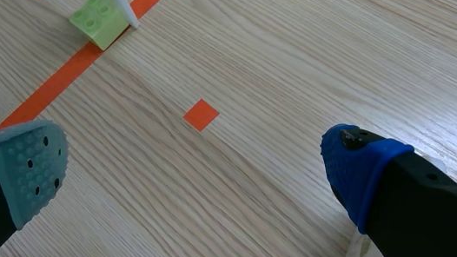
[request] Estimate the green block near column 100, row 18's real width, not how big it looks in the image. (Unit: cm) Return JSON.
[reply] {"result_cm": 3.5}
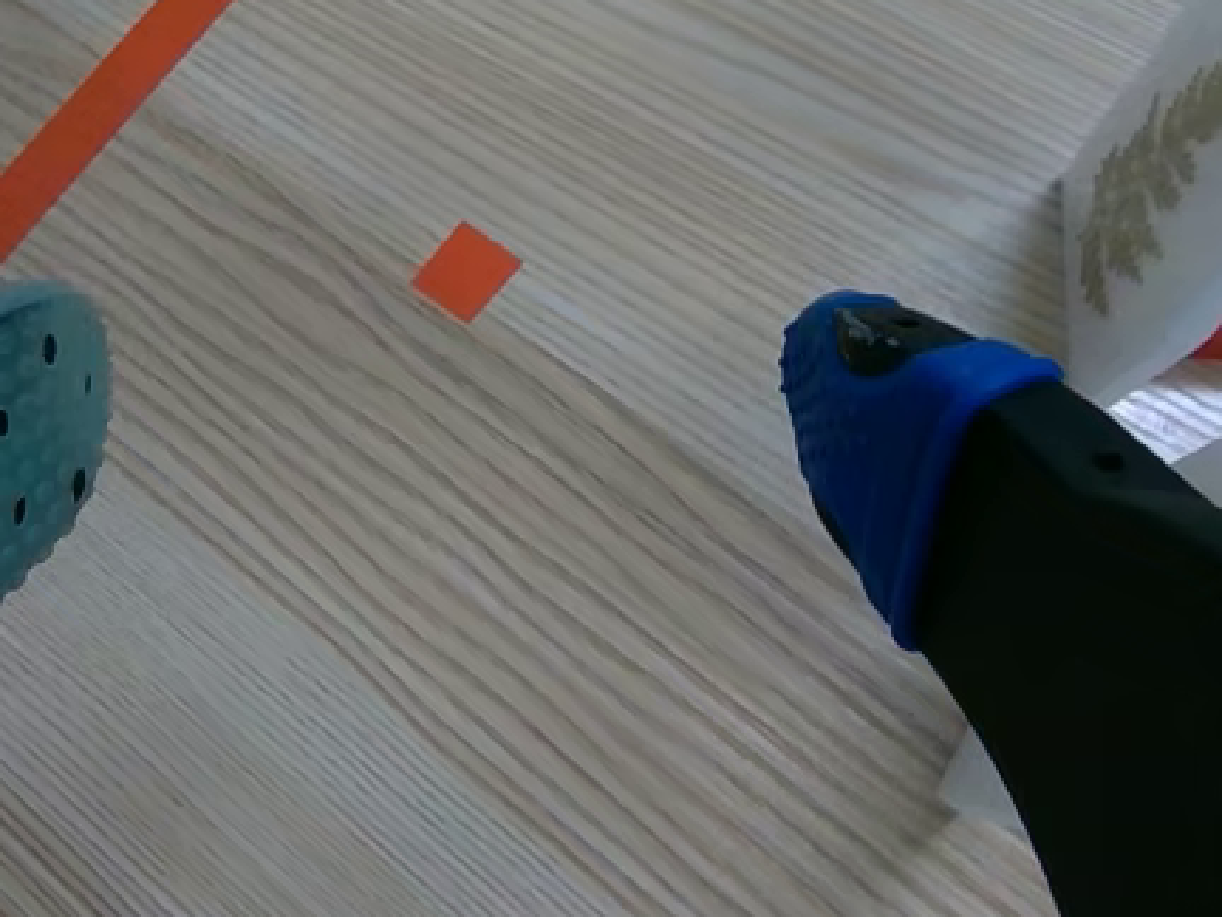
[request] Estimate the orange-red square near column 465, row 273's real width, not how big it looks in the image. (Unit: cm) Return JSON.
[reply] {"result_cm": 1.8}
